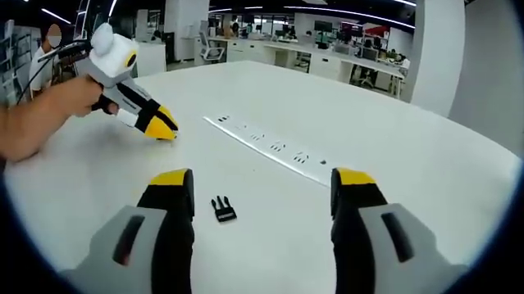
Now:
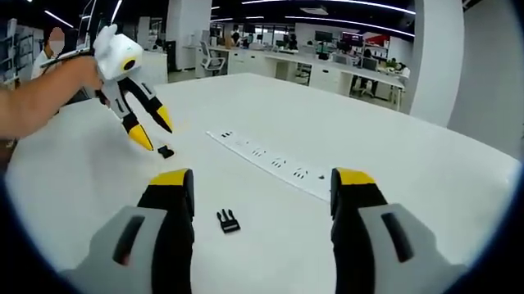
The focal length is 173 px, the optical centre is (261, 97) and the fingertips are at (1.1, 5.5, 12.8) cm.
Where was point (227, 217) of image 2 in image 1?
[222, 205]
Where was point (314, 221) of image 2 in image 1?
[315, 208]
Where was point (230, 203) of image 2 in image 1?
[227, 191]
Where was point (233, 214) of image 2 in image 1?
[229, 202]
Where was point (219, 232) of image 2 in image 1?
[214, 220]
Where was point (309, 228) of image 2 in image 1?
[310, 215]
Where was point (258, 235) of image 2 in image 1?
[255, 223]
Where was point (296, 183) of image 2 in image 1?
[296, 167]
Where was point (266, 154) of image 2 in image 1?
[264, 138]
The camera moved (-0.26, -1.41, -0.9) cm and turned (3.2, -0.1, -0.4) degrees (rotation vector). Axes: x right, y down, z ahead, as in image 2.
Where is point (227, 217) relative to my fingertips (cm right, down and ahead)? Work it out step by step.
Match in image 1: (222, 205)
Lens distortion: too large to triangulate
Depth ≈ 16.7 cm
Right of the camera ≈ -4.1 cm
Down from the camera ≈ 14.3 cm
From the fingertips = (right, down, depth) - fingertips = (-4.1, 14.3, 16.7) - (1.1, 5.5, 12.8) = (-5.2, 8.8, 3.9) cm
If I closed now, would that point be between the fingertips? no
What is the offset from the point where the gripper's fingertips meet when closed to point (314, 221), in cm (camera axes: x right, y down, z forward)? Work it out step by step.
Match in image 1: (315, 208)
Lens distortion: too large to triangulate
Depth ≈ 16.9 cm
Right of the camera ≈ 6.6 cm
Down from the camera ≈ 15.5 cm
From the fingertips = (right, down, depth) - fingertips = (6.6, 15.5, 16.9) - (1.1, 5.5, 12.8) = (5.5, 10.0, 4.1) cm
If I closed now, would that point be between the fingertips? no
